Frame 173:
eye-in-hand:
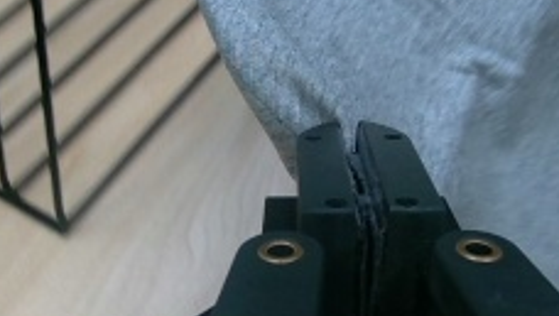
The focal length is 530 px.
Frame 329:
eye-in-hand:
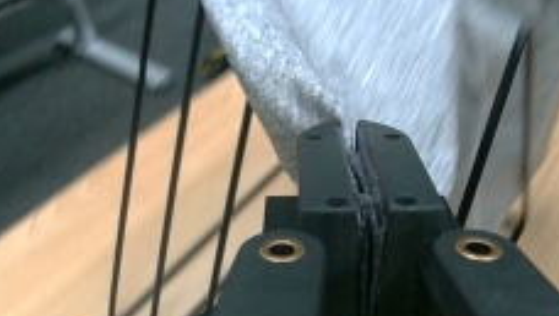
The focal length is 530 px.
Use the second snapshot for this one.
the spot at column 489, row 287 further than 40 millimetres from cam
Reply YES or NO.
YES.
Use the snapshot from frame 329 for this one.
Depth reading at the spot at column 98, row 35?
Somewhere near 1855 millimetres.
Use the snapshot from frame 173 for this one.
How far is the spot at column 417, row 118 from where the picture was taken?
It's about 159 millimetres away.
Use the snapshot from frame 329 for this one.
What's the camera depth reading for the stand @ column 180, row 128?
Roughly 388 millimetres.
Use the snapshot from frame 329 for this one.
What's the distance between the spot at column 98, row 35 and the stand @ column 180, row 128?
About 1611 millimetres.
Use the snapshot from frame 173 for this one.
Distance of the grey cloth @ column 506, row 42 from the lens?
Depth: 174 millimetres.
